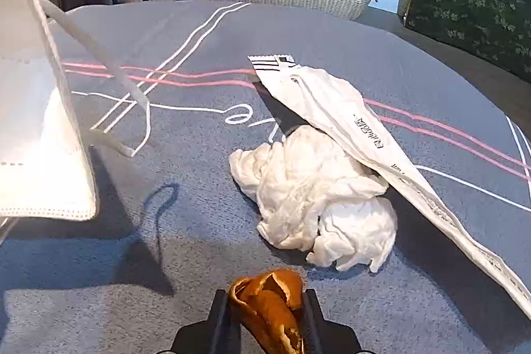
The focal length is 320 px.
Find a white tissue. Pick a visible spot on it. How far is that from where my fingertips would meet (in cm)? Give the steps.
Where the fingertips would meet: pixel (270, 311), depth ≈ 12.9 cm
White tissue: pixel (316, 198), depth ≈ 14.5 cm
Ahead = object depth − fingertip depth = 14.5 − 12.9 = 1.6 cm
Right of the fingertips ≈ 2.1 cm
Down from the fingertips ≈ -4.8 cm
Straight-line distance = √(ahead² + right² + down²) = √(1.6² + 2.1² + (-4.8)²) = 5.5 cm
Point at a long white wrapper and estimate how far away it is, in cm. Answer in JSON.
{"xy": [328, 101], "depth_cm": 18.0}
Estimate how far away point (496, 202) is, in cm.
17.5
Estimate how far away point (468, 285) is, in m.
0.144
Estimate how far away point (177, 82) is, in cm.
23.8
